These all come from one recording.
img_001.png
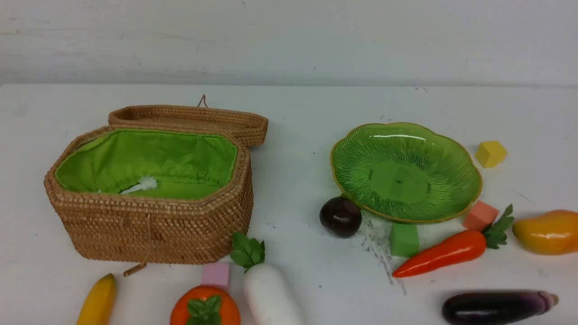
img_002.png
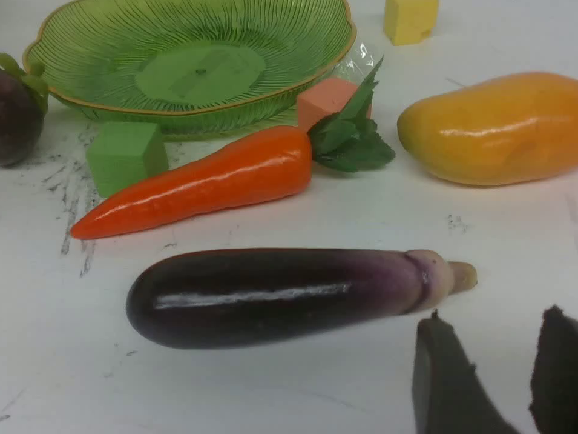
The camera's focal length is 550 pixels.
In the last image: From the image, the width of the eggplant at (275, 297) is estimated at 3.9 centimeters.
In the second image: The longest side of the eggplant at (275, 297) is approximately 16.8 centimeters.
